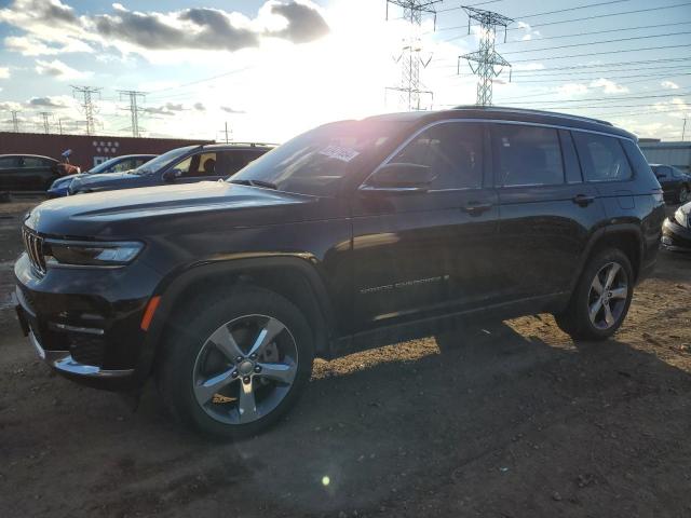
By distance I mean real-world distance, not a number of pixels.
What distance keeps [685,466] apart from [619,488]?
0.50 meters

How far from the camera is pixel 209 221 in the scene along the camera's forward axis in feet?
8.96

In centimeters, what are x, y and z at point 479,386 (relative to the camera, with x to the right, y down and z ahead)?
(97, 92, 379)

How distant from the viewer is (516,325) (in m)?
5.23

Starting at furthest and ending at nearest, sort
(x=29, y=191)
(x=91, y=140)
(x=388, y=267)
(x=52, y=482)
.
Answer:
(x=91, y=140) > (x=29, y=191) > (x=388, y=267) > (x=52, y=482)

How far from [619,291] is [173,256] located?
13.1ft

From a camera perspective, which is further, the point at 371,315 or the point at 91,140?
the point at 91,140

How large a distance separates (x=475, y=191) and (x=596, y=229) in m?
1.39

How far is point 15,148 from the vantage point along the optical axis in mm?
28656

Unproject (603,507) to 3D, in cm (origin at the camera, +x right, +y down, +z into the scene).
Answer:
(121, 116, 247)

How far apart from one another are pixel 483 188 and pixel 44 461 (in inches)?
124

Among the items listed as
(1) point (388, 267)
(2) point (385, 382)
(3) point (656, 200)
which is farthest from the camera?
(3) point (656, 200)

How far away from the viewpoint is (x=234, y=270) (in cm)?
279

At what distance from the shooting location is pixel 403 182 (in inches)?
126

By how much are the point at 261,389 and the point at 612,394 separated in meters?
2.44

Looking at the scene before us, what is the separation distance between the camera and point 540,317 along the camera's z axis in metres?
5.49

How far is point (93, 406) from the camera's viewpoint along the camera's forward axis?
133 inches

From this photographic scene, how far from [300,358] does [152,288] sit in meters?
0.95

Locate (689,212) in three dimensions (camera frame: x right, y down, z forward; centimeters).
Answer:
(556, -76, 852)

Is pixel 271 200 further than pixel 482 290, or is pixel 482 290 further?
pixel 482 290

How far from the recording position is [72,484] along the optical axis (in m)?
2.59

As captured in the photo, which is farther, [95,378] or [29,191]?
[29,191]

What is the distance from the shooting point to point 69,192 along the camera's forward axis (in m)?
9.68
